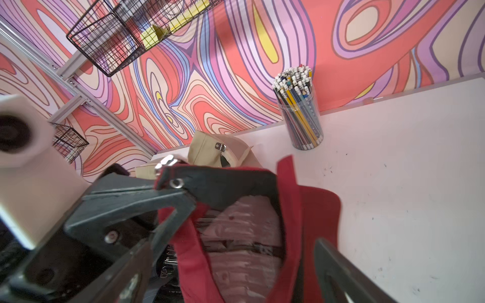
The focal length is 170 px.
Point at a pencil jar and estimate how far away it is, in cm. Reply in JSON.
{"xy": [298, 109], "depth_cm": 38.1}
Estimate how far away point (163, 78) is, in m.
0.593
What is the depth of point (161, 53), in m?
0.530
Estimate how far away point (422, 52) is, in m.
0.382
